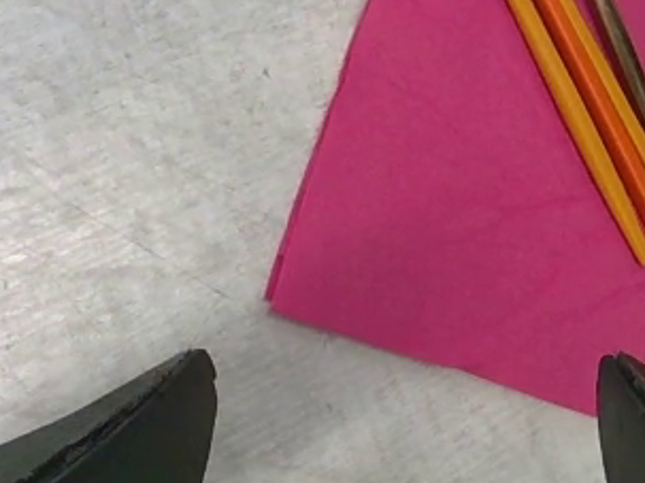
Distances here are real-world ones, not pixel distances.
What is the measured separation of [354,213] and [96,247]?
0.237ft

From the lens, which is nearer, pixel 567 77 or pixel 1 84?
pixel 1 84

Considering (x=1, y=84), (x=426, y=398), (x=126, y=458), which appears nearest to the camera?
(x=126, y=458)

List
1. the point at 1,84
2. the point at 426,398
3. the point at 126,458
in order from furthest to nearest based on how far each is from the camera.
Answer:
the point at 426,398 → the point at 1,84 → the point at 126,458

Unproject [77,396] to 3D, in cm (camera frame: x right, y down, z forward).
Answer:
(-6.3, 4.1, 22.8)

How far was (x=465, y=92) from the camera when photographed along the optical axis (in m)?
0.264

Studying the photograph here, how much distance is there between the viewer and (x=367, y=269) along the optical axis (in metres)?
0.250

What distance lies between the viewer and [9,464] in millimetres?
97

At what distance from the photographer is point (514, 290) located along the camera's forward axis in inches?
10.29

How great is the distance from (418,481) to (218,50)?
0.458 feet

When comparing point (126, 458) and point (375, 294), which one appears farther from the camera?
point (375, 294)

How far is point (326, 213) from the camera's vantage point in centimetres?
24.9

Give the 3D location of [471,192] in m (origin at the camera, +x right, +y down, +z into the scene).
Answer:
(0.047, -0.015, 0.261)

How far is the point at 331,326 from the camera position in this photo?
9.66 inches

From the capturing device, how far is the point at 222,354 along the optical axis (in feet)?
0.781

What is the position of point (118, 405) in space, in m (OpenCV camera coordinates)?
(-0.027, 0.022, 0.117)

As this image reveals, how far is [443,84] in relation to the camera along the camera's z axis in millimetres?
263

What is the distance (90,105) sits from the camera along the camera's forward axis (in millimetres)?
237

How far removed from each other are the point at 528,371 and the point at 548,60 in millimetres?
101

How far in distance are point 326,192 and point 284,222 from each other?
0.015 metres

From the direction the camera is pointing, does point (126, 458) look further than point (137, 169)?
No

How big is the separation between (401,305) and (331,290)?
0.022 meters

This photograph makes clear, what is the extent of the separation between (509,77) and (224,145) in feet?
0.312
